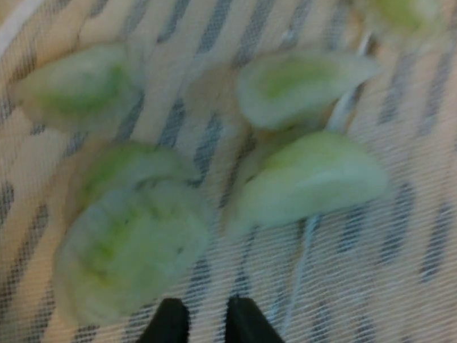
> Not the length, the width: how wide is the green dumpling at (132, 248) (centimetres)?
approximately 3.5 centimetres
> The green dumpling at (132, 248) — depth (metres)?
approximately 0.152 metres
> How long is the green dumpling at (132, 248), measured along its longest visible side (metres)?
approximately 0.057 metres
